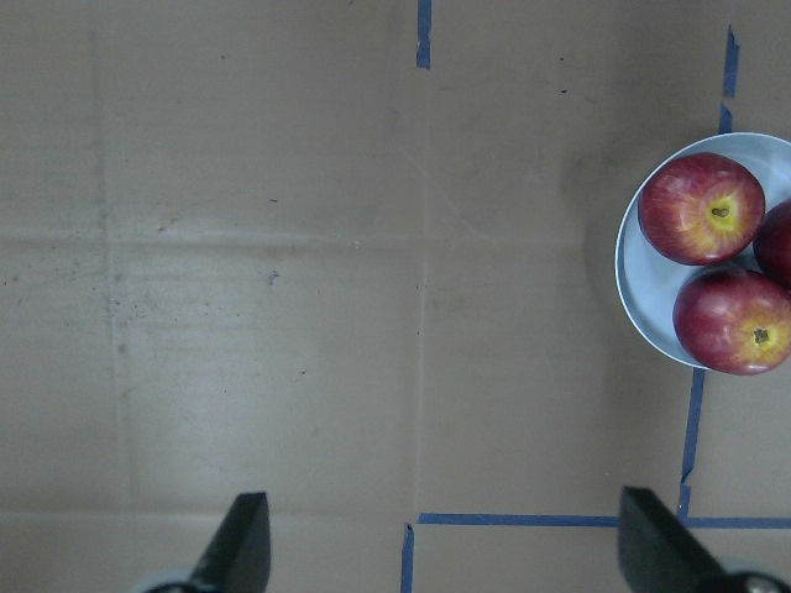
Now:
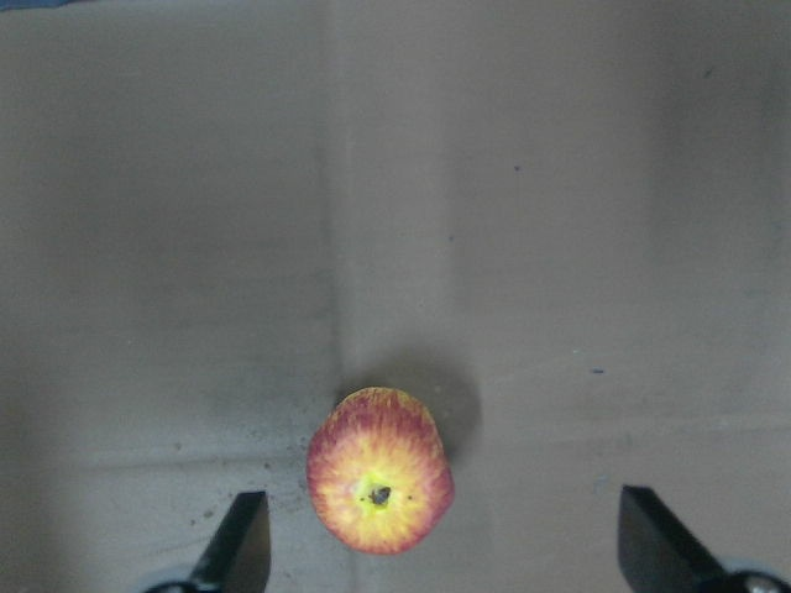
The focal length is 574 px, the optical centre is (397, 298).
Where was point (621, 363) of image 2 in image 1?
[275, 196]
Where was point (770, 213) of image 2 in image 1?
[369, 105]
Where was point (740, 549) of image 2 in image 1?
[353, 324]
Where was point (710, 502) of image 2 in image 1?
[332, 291]
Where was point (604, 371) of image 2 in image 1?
[264, 200]
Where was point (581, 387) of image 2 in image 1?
[250, 209]
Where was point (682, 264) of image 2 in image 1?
[313, 134]
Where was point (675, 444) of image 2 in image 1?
[310, 251]
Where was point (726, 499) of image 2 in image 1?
[343, 290]
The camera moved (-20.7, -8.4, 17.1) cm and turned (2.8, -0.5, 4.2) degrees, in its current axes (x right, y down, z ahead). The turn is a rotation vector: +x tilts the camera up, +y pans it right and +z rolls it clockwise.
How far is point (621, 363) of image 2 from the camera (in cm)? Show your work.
Match in image 1: (275, 196)
Lens distortion: small
Corrected for the turn = (275, 196) rotated by (-2.8, 0.5, -4.2) degrees = (275, 234)
Shift in x = 275 − 621 = -346 px
Pixels from centre = 275 − 397 = -122 px
Depth = (focal length × move right − pixels from centre × move ahead) ÷ shift = (574 × (-20.7) − (-122) × 17.1) ÷ (-346) = (-11881.8 − (-2086.2)) ÷ (-346) = -9795.6 ÷ (-346) = 28.3 cm
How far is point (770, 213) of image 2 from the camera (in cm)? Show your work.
Match in image 1: (369, 105)
Lens distortion: small
Corrected for the turn = (369, 105) rotated by (-2.8, 0.5, -4.2) degrees = (362, 138)
Shift in x = 362 − 770 = -408 px
Pixels from centre = 362 − 397 = -35 px
Depth = (focal length × move right − pixels from centre × move ahead) ÷ shift = (574 × (-20.7) − (-35) × 17.1) ÷ (-408) = (-11881.8 − (-598.5)) ÷ (-408) = -11283.3 ÷ (-408) = 27.7 cm
